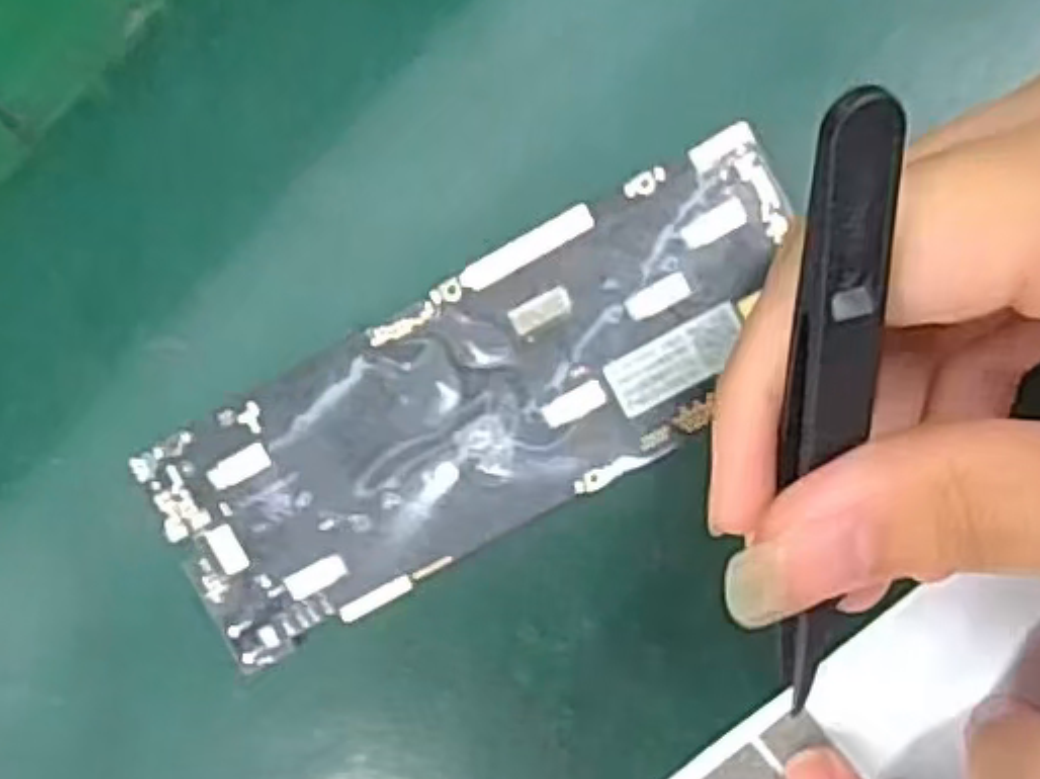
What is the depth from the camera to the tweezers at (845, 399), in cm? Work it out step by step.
Edge pixels: (868, 84), (792, 710)
Actual size across the view: about 9.3 cm
Apparent size = sqrt((868 - 792)^2 + (710 - 84)^2) = 631 px
Focal length: about 1190 px
Depth = focal length * actual size / apparent size = 1190 * 9.3 / 631 = 17.5 cm
